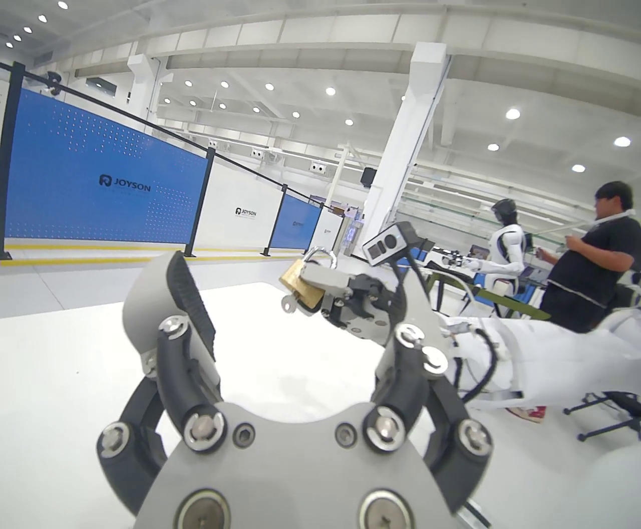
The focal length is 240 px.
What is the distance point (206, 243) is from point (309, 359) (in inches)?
103.54

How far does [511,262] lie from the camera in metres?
2.041

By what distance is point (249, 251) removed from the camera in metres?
3.554

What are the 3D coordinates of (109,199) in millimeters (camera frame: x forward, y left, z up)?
(1806, 1519, 534)

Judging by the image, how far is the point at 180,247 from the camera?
8.267 feet

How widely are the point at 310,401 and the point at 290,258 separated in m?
3.822

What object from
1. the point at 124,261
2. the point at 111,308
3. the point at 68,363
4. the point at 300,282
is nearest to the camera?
the point at 300,282

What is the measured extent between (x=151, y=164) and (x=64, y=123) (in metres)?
0.628

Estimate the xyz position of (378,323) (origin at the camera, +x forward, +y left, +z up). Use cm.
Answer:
(24.9, -7.9, -5.9)

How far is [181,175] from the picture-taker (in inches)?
87.72

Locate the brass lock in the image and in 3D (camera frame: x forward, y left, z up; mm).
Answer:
(300, 291), at (237, 3, -24)

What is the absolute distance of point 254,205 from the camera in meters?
3.212

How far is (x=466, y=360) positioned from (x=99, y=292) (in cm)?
186.4

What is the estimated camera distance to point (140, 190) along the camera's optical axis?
1.980 metres

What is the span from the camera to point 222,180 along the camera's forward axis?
2.635 meters

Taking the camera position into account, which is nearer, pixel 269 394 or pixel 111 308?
pixel 269 394

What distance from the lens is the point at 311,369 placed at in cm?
45.9

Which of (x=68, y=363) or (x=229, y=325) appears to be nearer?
(x=68, y=363)
